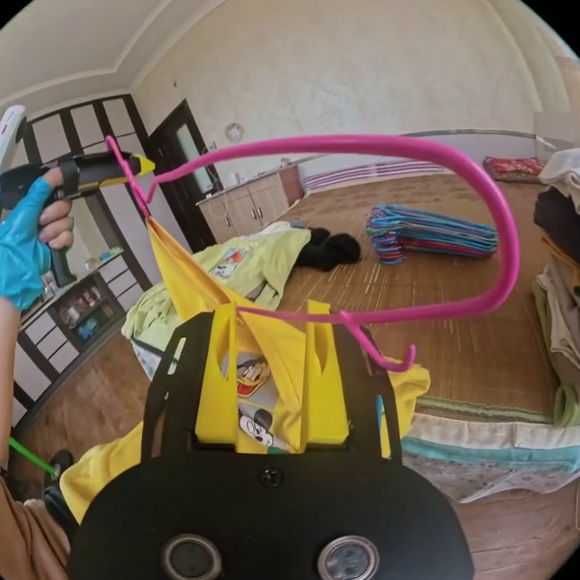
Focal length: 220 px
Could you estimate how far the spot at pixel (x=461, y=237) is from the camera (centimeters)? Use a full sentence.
The estimated depth of the spot at pixel (x=461, y=237) from the camera is 46.3 centimeters.
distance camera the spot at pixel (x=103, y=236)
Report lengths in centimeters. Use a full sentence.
The distance between the lens and the spot at pixel (x=103, y=236) is 252.2 centimeters.
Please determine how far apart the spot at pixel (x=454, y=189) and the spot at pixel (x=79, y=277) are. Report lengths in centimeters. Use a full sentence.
Taking depth into account, the spot at pixel (x=454, y=189) and the spot at pixel (x=79, y=277) are 399.4 centimeters apart.
